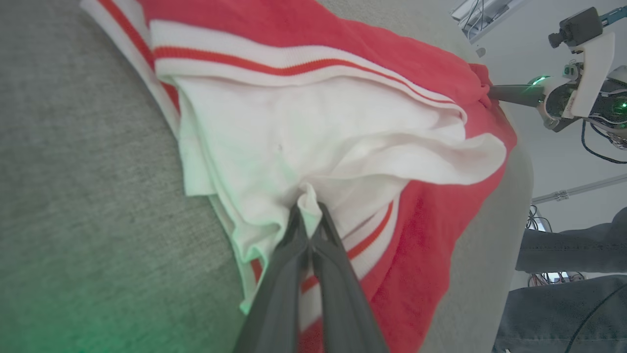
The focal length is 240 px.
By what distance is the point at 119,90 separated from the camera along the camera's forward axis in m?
0.09

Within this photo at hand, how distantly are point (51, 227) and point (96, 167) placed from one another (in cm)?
2.0

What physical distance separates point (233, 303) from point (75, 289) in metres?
0.05

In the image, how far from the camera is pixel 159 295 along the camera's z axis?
7.2 cm

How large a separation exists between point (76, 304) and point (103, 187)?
3.4 cm

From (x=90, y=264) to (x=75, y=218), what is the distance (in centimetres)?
1.5

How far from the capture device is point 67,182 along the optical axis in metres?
0.07

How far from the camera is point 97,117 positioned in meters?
0.08

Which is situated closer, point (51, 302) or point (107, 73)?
point (51, 302)

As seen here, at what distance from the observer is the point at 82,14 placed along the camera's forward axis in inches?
3.52

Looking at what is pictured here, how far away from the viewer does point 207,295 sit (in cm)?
8.0

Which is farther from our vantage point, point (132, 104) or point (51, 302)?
point (132, 104)

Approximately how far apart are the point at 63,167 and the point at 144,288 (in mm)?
45

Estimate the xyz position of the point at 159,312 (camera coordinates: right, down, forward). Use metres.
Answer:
(-0.046, 0.044, 0.071)

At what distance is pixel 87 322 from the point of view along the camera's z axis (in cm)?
6.3

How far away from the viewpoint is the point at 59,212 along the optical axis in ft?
0.22

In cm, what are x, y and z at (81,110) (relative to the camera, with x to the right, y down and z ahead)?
(-7.8, -1.9, 7.8)

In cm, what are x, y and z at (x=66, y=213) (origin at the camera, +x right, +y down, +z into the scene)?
(-7.2, 1.3, 6.8)

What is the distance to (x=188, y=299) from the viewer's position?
0.08 m
